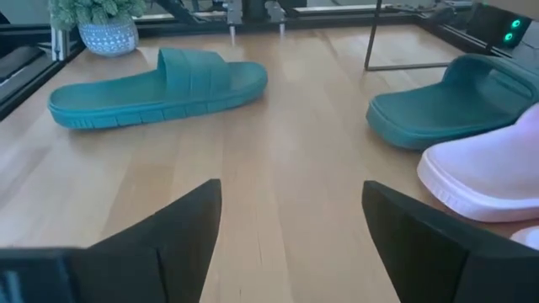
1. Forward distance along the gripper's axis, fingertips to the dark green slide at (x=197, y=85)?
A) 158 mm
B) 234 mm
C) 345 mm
B
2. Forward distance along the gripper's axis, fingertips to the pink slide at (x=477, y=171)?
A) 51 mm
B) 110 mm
B
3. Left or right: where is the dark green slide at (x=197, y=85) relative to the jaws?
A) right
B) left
B
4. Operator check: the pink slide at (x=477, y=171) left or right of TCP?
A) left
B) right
B
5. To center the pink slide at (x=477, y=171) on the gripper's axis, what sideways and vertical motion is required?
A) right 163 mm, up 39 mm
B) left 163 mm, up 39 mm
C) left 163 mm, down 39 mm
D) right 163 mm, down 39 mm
D
